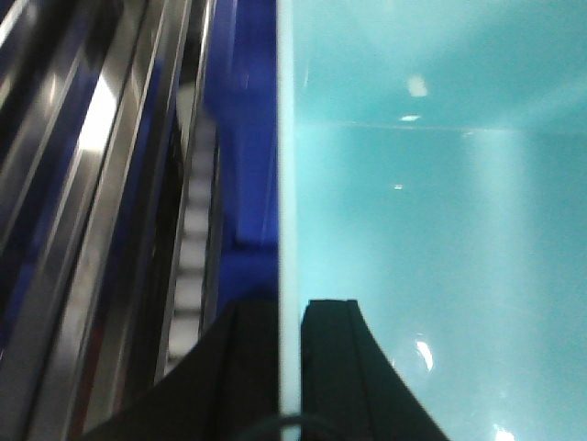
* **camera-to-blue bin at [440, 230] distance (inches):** 8.5
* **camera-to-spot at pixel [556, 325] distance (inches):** 8.1
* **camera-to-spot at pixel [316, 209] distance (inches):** 9.2
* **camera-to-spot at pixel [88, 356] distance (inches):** 13.2
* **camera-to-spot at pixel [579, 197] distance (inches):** 8.9
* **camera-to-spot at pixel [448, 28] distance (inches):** 8.0
